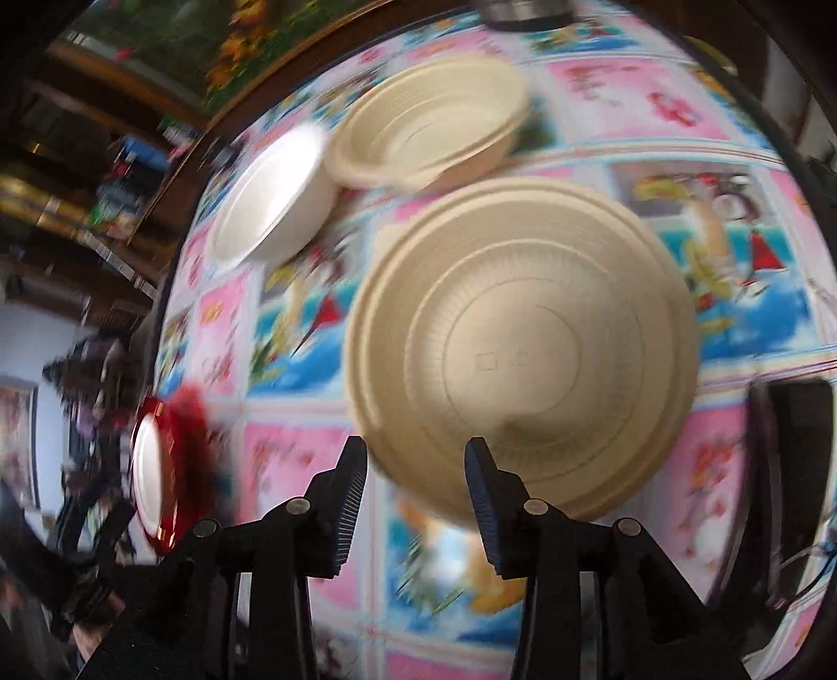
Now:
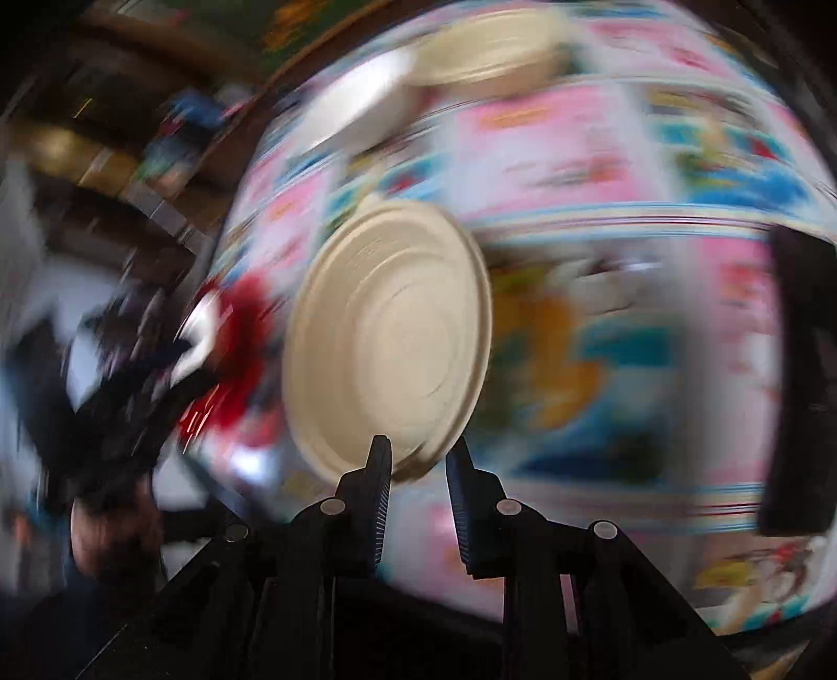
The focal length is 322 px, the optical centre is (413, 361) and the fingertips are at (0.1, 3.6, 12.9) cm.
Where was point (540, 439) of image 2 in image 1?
[466, 619]
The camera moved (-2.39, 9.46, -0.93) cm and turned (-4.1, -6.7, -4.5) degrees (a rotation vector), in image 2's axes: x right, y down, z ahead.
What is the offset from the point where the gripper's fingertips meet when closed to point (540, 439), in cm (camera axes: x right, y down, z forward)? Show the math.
Same point in image 1: (466, 619)
Lens distortion: too large to triangulate
Estimated depth ≈ 14.9 cm
Right of the camera ≈ 6.3 cm
Down from the camera ≈ 3.9 cm
Offset = (right, down, depth) − fingertips = (6.3, 3.9, 14.9) − (0.1, 3.6, 12.9) = (6.2, 0.3, 2.0) cm
Is that point where the fingertips would close? no
